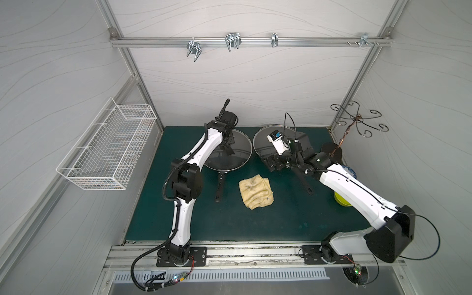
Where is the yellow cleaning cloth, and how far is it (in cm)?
(256, 191), 92.4 cm
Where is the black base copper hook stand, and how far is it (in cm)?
(354, 117), 84.4 cm
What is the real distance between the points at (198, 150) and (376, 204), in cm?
51.6
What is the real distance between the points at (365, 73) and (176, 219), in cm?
112.5
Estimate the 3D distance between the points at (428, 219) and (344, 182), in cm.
17.7
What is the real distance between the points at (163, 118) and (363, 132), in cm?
114.0
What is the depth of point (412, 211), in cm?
42.2
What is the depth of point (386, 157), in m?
0.817
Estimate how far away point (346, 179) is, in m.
0.497
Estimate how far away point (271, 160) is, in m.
0.702
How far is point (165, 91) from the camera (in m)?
1.035
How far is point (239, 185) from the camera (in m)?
0.953
